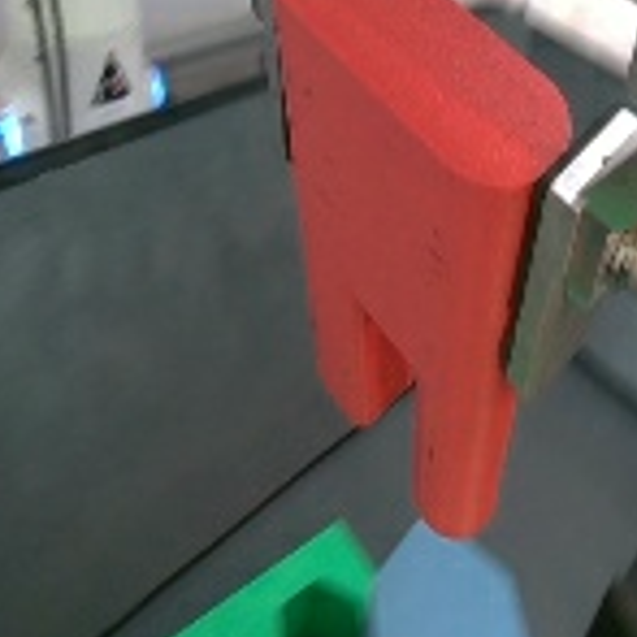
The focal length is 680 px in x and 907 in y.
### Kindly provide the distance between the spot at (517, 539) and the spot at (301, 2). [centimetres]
42.8 centimetres

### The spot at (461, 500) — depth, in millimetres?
165 millimetres

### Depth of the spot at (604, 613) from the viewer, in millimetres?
392 millimetres

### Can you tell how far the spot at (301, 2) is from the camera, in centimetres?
13.1 centimetres

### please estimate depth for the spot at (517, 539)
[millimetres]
493 millimetres

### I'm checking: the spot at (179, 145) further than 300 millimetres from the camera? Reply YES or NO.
YES

